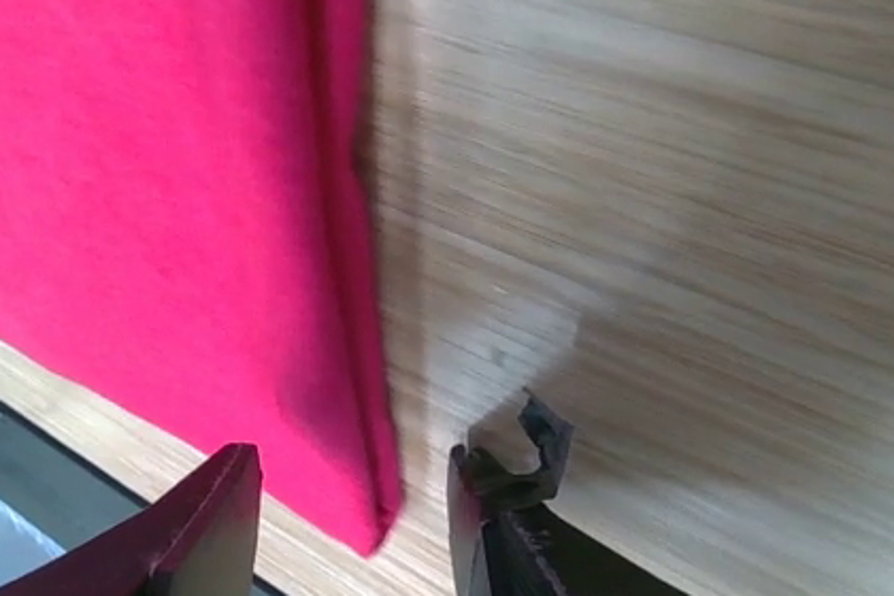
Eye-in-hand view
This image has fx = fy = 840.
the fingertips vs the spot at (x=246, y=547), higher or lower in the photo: Higher.
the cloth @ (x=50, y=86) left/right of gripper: Left.
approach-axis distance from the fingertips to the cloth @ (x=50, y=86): 4.0 centimeters.
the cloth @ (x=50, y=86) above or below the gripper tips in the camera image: Above.
